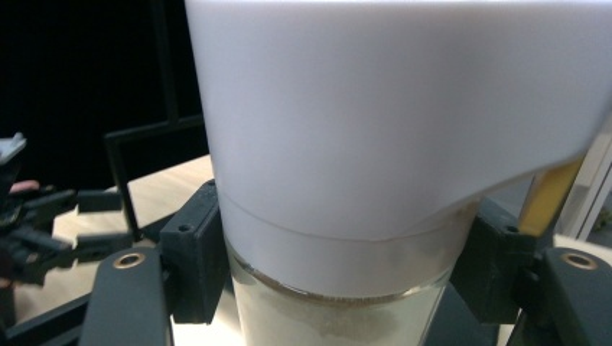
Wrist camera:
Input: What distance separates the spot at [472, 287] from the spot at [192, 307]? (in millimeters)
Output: 71 millimeters
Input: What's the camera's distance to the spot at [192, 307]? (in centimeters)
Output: 7.6 centimeters
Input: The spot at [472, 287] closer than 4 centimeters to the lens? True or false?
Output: false
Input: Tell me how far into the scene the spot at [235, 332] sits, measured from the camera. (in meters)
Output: 0.243 meters
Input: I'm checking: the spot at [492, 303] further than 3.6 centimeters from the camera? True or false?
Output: true
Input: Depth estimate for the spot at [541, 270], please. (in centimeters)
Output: 6.6 centimeters
